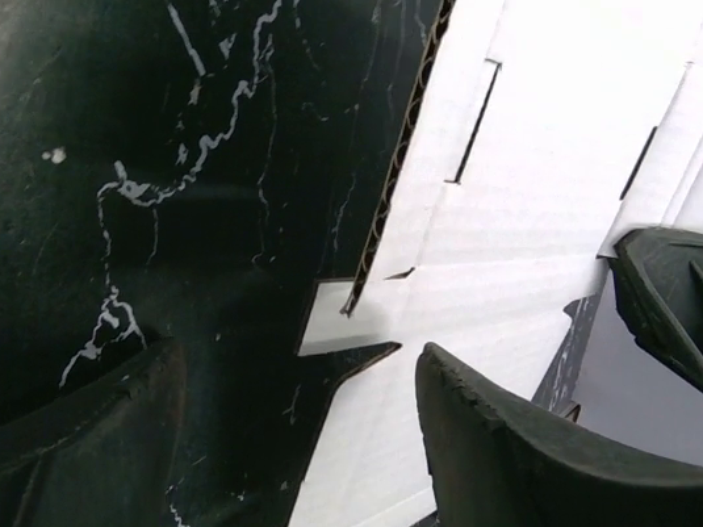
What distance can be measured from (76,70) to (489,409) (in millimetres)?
101

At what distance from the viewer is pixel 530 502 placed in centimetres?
7.4

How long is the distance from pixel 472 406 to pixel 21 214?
93mm

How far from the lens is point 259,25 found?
14.7 cm

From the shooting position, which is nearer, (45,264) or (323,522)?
(45,264)

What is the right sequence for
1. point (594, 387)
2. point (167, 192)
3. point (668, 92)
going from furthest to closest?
point (594, 387) → point (668, 92) → point (167, 192)

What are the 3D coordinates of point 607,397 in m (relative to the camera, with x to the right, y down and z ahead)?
(0.324, 0.171, 0.741)

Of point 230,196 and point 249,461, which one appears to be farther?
point 249,461

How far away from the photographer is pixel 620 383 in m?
0.729

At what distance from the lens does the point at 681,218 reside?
257 mm

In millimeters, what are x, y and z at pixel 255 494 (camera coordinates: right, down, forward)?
(-34, 83, 198)

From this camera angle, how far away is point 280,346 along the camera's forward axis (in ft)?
0.619

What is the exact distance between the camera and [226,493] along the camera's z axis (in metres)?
0.182

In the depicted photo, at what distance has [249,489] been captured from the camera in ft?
0.632

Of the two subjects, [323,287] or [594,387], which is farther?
[594,387]

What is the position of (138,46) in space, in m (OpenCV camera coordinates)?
(-0.046, -0.046, 0.120)

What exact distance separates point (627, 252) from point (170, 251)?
19.0 cm

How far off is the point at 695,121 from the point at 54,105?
232mm

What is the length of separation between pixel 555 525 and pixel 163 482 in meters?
0.091

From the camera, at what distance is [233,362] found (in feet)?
0.559

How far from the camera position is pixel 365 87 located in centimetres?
19.3

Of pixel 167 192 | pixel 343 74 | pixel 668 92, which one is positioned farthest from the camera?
pixel 668 92
